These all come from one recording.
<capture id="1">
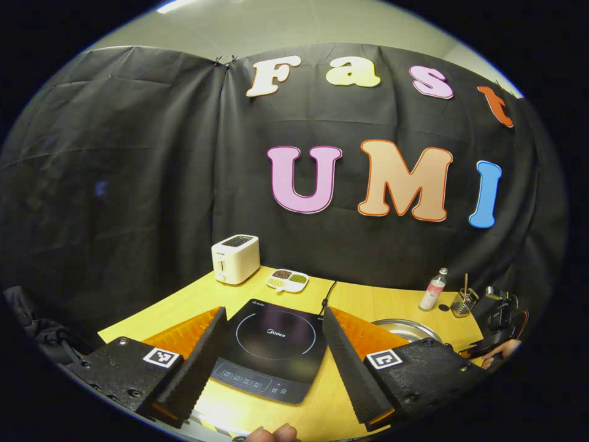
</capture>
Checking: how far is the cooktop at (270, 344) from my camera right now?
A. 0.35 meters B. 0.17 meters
A.
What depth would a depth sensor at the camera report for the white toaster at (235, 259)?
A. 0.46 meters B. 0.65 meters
B.
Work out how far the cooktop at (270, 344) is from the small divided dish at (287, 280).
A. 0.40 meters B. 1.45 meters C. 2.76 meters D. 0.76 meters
A.
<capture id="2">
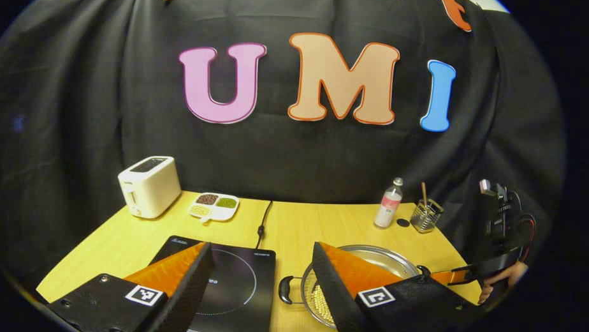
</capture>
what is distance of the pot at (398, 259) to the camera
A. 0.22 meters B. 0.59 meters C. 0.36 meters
C.
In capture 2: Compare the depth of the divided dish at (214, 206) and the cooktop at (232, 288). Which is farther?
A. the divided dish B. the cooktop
A.
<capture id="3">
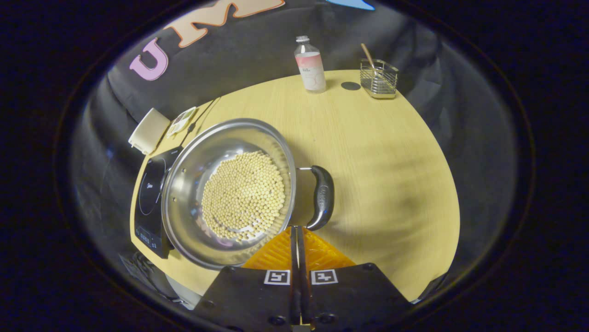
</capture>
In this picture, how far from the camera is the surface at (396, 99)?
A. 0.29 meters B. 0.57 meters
A.
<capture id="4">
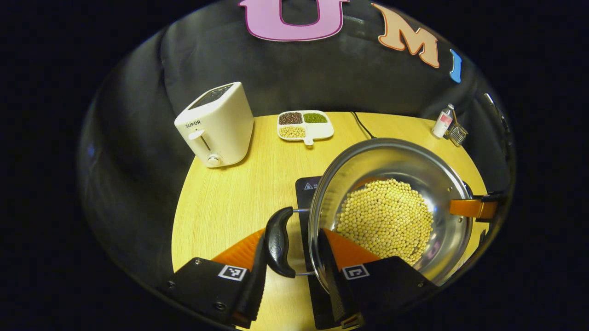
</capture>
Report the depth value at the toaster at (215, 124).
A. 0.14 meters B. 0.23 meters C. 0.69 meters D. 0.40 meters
B.
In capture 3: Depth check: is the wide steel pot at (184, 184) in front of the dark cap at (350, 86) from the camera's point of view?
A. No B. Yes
B.
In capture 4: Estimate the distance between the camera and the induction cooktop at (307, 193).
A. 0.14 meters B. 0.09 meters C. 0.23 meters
C.
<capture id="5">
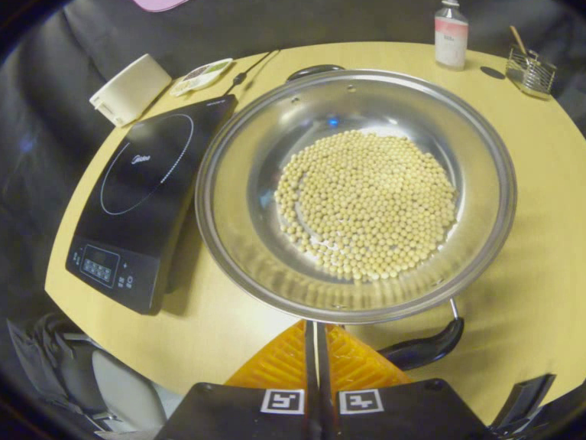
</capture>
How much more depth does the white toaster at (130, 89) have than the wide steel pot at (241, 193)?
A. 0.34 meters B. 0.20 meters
B.
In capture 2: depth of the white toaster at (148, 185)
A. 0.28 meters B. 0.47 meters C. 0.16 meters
B.
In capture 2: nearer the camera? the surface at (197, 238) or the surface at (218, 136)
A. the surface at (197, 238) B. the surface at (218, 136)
A.
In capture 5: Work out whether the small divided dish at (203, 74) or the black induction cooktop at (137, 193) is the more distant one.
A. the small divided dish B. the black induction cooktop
A.
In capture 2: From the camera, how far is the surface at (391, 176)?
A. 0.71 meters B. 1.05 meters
A.
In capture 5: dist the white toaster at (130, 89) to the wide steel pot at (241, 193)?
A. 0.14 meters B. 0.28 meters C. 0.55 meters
C.
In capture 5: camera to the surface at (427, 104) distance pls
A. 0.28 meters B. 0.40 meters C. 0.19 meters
C.
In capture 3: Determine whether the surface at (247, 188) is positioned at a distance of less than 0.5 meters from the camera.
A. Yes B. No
A.
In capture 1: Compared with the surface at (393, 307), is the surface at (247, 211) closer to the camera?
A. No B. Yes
A.
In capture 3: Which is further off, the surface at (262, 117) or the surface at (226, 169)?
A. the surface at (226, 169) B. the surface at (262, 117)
B.
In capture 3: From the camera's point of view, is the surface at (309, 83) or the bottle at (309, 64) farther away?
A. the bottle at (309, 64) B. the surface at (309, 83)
B.
